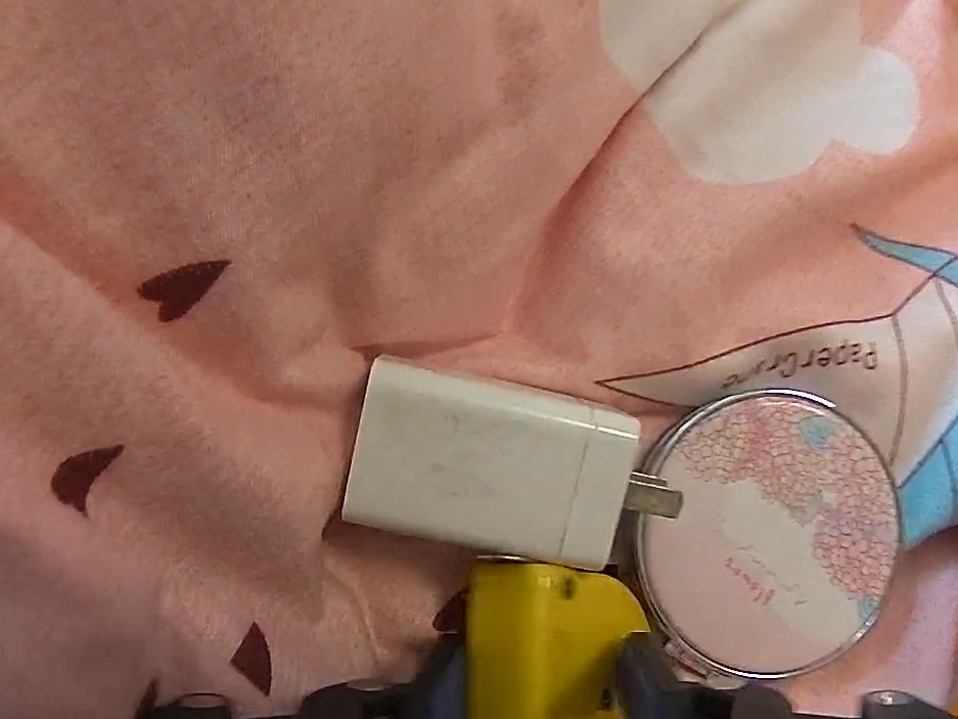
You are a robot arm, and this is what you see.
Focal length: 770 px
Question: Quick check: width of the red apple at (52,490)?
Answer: can't see any red apple

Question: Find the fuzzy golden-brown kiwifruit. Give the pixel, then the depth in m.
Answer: fuzzy golden-brown kiwifruit not visible

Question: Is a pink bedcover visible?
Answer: yes

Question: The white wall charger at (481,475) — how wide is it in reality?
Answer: 0.033m

